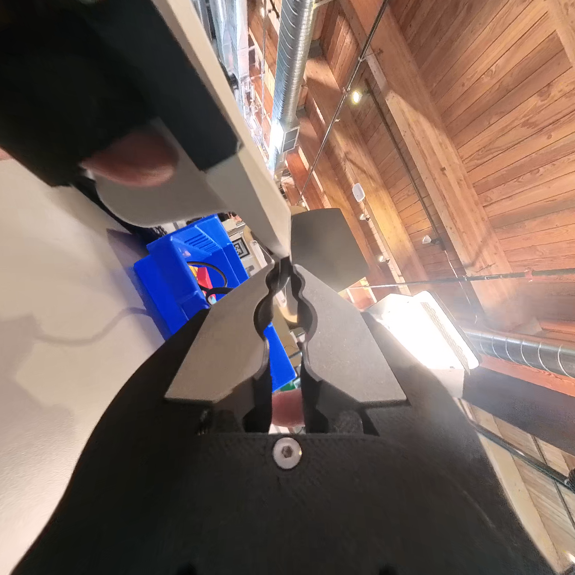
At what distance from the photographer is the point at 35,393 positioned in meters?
0.105

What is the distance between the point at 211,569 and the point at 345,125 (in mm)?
4486

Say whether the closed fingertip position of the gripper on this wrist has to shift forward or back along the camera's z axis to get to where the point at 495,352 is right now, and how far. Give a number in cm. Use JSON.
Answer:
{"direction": "forward", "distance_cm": 200.4}

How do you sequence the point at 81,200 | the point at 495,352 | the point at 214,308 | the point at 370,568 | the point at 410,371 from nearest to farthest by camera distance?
the point at 370,568 → the point at 410,371 → the point at 214,308 → the point at 81,200 → the point at 495,352

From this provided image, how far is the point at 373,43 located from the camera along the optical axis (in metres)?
2.406

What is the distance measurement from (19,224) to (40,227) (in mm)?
15

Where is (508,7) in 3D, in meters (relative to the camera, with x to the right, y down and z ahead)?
(1.566, -1.979, 1.706)

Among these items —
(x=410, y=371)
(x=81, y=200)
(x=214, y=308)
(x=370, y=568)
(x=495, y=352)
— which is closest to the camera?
(x=370, y=568)

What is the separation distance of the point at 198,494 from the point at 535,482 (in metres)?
5.891

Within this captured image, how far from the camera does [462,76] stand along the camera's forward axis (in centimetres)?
214.9

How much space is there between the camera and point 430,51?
2291 mm

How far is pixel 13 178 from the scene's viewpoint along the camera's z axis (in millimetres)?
152

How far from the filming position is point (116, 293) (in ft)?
0.663

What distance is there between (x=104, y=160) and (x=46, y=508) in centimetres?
12.6

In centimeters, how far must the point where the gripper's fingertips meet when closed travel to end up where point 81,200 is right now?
20.5

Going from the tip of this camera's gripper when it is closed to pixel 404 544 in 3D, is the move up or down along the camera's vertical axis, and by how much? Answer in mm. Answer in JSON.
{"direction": "down", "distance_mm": 57}

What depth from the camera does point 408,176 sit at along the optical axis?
3.225 meters

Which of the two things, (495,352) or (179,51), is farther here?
(495,352)

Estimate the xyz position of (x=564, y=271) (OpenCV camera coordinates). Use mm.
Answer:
(1898, -108, 1654)

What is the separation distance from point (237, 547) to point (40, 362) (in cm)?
13.2

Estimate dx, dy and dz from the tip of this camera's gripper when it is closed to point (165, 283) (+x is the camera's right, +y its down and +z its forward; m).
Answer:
(-0.127, 0.010, 0.100)

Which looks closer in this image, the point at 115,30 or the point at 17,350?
the point at 115,30

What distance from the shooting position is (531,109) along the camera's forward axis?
72.53 inches

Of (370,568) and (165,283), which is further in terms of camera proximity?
(165,283)

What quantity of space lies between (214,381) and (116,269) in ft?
0.681

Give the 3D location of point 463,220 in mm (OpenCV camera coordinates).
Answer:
(1810, -685, 2481)

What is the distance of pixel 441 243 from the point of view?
3.175m
